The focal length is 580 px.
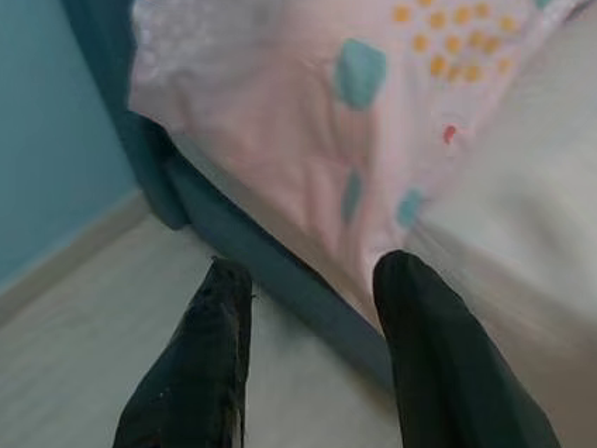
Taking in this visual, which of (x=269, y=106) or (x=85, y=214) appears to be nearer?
(x=269, y=106)

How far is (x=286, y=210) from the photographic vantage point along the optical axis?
52.8 centimetres

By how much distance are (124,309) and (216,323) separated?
89.8 centimetres

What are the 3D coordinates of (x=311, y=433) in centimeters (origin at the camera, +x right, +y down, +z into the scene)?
(1.8, 30.0, 81.1)

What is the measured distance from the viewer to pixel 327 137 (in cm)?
46.5

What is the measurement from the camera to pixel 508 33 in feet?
1.477

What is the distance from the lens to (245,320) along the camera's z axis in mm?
93

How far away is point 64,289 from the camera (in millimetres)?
952

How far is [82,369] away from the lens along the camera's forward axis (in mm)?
866

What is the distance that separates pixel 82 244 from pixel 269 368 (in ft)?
1.241

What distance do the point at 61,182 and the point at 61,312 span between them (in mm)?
230

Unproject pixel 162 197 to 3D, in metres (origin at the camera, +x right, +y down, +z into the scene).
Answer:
(-0.227, -0.042, 0.935)

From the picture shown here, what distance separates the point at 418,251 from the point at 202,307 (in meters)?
0.413

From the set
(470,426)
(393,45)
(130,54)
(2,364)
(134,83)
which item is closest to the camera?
(470,426)

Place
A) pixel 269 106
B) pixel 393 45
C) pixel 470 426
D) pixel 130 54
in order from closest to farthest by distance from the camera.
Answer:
pixel 470 426 → pixel 393 45 → pixel 269 106 → pixel 130 54

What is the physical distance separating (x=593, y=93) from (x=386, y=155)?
0.762 feet

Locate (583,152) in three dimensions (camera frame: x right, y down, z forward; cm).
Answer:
(23.5, -5.8, 48.7)

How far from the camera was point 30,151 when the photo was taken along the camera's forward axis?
0.788 m

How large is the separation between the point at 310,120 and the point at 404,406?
403 millimetres

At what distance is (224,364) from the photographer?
7.3 centimetres

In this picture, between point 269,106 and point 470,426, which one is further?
point 269,106

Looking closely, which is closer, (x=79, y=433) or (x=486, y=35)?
(x=486, y=35)

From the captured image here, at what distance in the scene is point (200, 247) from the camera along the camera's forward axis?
3.268ft
